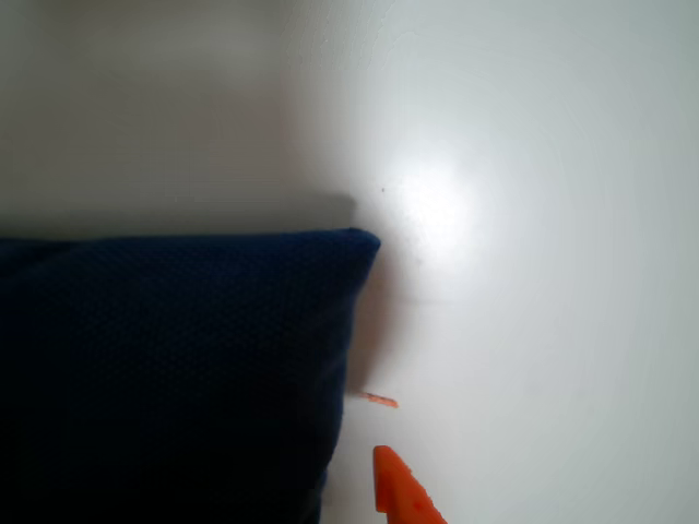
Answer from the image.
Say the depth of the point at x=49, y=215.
~4.7 inches

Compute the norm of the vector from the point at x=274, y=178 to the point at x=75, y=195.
~2.4 inches

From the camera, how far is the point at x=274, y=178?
~4.7 inches

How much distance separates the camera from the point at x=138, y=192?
~4.7 inches

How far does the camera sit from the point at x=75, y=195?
~4.6 inches

